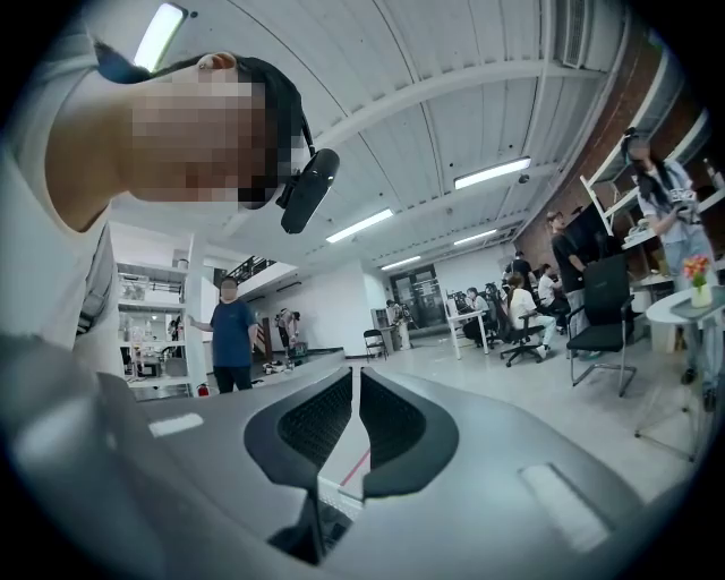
please estimate depth for the spot at column 449, row 189
Measure in meters.
Answer:
2.64
Along the optical axis, what's the offset from the spot at column 476, row 190 to the spot at column 275, row 369 in meters?
Answer:
0.44
Is distance camera to the spot at column 469, row 266 smaller than 9 meters? (Y/N)
Answer:
Y.
Between the spot at column 469, row 266 and the spot at column 435, row 367, what's the distance in meters?
Answer:
3.97
